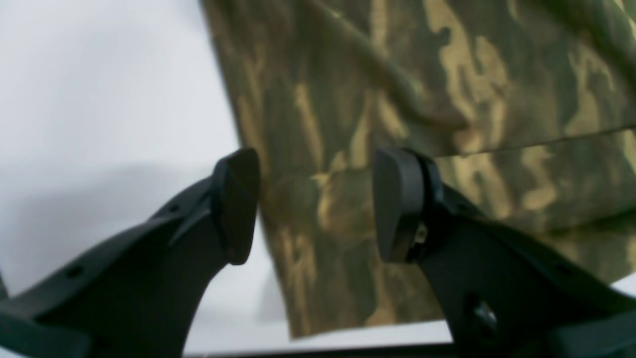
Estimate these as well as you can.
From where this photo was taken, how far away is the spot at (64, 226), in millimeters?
240 mm
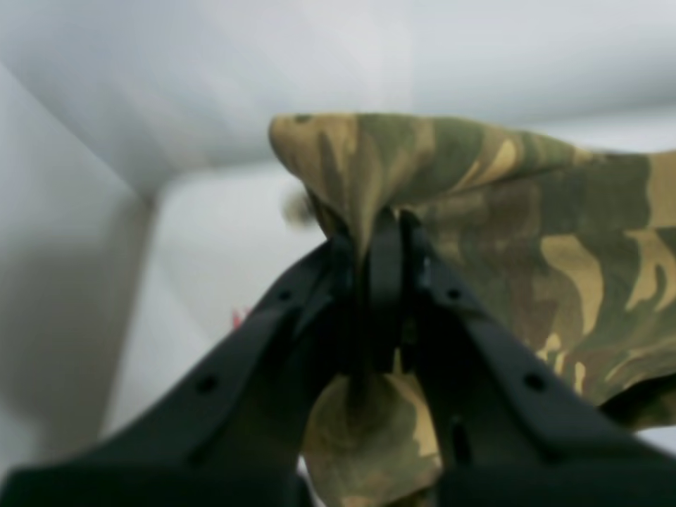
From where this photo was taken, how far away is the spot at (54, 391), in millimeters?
572 mm
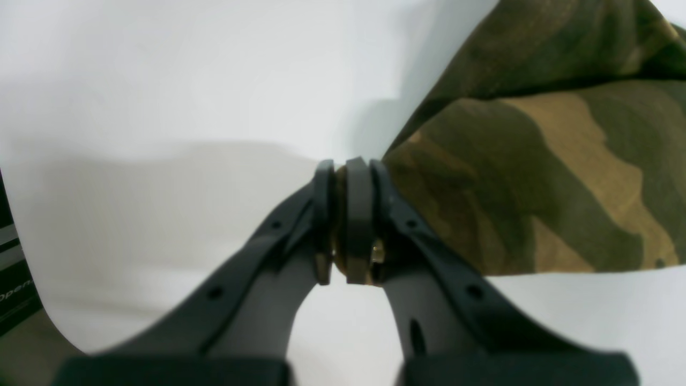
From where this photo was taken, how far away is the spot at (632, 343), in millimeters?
141 mm
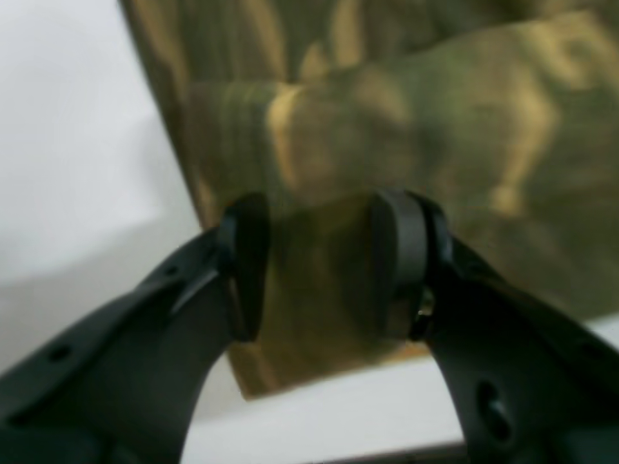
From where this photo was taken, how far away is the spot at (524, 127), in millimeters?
125 mm
